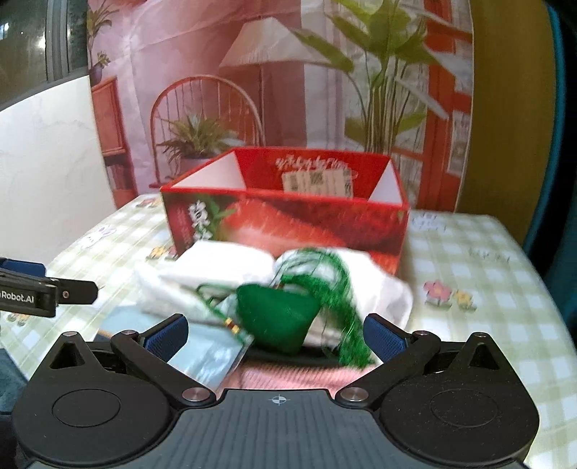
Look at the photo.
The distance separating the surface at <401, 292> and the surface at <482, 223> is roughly 16.5 in.
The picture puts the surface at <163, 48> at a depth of 23.2 in.
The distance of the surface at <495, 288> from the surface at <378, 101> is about 17.7 in.
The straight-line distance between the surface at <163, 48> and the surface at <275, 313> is 32.7 in.
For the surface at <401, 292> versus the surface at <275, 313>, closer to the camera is the surface at <275, 313>.
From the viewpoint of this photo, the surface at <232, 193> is 12.0 in away.
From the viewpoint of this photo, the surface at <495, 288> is 12.1 in away.
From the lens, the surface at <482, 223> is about 18.7 in away.
